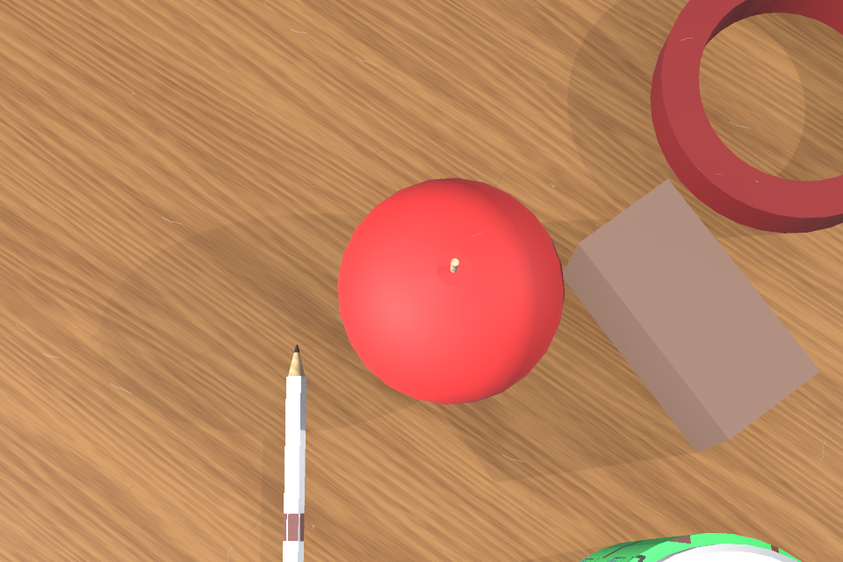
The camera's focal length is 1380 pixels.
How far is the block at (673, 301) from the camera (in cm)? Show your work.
Real span ≈ 8.2 cm
Edge pixels: (611, 220), (761, 415)
Apparent span = √((761 - 611)² + (415 - 220)²) = 246 px
Distance = focal length · real span / apparent span = 1380 · 8.2 / 246 = 46.0 cm
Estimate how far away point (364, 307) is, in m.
0.462
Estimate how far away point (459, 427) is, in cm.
51.4
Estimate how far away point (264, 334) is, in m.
0.521
